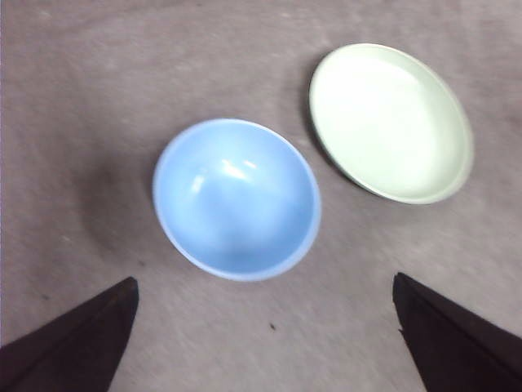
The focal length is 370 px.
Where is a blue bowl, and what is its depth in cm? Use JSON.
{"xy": [236, 192], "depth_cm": 35.0}
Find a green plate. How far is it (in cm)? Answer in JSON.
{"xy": [392, 126], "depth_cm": 44.0}
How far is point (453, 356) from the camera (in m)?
0.089
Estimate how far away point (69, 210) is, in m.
0.312
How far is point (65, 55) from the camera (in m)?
0.358
